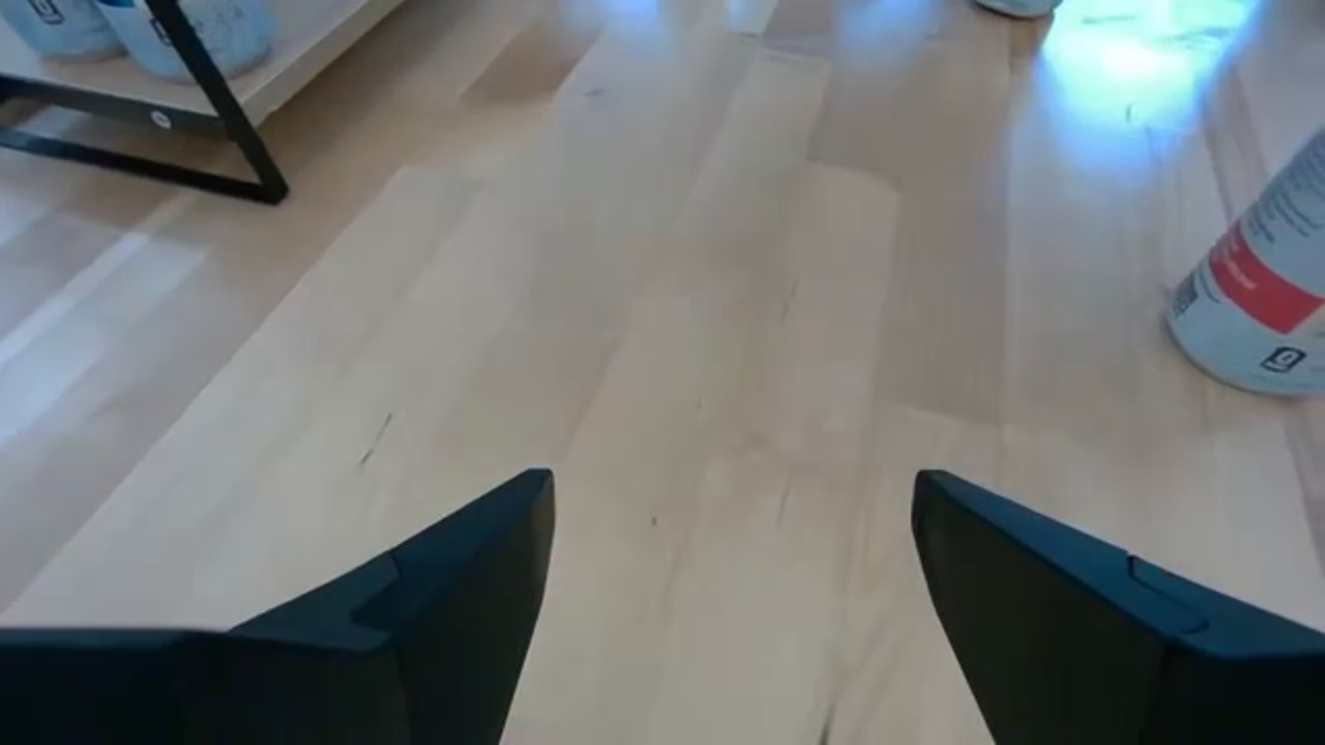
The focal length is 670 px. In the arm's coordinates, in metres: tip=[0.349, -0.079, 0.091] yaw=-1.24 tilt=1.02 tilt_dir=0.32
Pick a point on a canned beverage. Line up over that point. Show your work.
Canned beverage: at (1245, 313)
Where the gripper would land: (697, 667)
Offset right in the image ≈ 0.184 m
Offset up in the image ≈ 0.103 m
Image right, in the arm's axes = (cos(yaw), sin(yaw)) = (cos(-1.24), sin(-1.24)) = (0.325, -0.946)
Image up, in the arm's axes = (-sin(yaw), cos(yaw)) = (0.946, 0.325)
Move = offset right · image right + offset up · image up = 0.184 · (0.325, -0.946) + 0.103 · (0.946, 0.325) = (0.157, -0.141) m
Target = tip + move = (0.349, -0.079) + (0.157, -0.141) = (0.506, -0.220) m
Distance to move = √(0.157² + (-0.141)²) = 0.211 m
Lined up already (within 0.02 m)? 0.211 ≥ 0.02, so no
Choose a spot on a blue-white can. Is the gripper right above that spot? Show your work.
Blue-white can: at (241, 44)
Where the gripper would land: (697, 667)
Offset right in the image ≈ -0.190 m
Offset up in the image ≈ 0.231 m
Image right, in the arm's axes = (cos(yaw), sin(yaw)) = (cos(-1.24), sin(-1.24)) = (0.325, -0.946)
Image up, in the arm's axes = (-sin(yaw), cos(yaw)) = (0.946, 0.325)
Move = offset right · image right + offset up · image up = -0.190 · (0.325, -0.946) + 0.231 · (0.946, 0.325) = (0.157, 0.255) m
Target = tip + move = (0.349, -0.079) + (0.157, 0.255) = (0.506, 0.176) m
Distance to move = √(0.157² + 0.255²) = 0.299 m
Lined up (within 0.02 m)? 0.299 ≥ 0.02, so no
